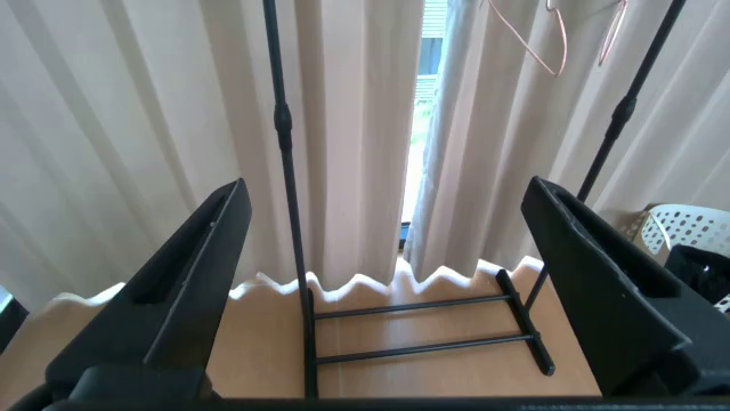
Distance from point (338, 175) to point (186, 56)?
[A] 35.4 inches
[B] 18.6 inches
B
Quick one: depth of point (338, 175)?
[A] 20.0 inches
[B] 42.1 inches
B
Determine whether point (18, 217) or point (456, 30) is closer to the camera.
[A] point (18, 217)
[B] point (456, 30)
B
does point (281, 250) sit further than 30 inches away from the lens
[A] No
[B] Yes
B
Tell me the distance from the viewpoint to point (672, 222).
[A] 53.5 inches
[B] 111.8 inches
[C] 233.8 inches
A
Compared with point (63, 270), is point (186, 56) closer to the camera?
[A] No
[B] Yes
B
